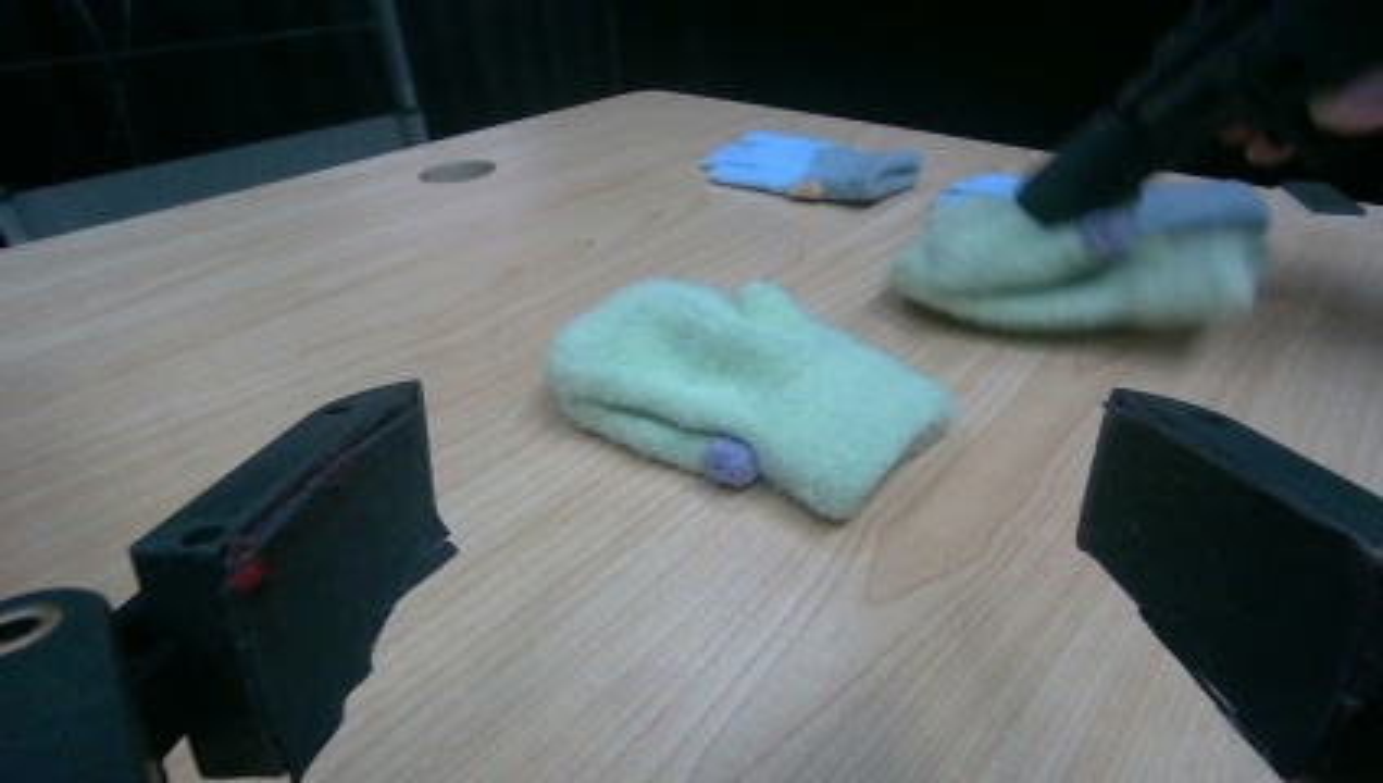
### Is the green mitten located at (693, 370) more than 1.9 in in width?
Yes

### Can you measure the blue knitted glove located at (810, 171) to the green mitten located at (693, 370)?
8.8 in

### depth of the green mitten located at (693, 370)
8.4 in

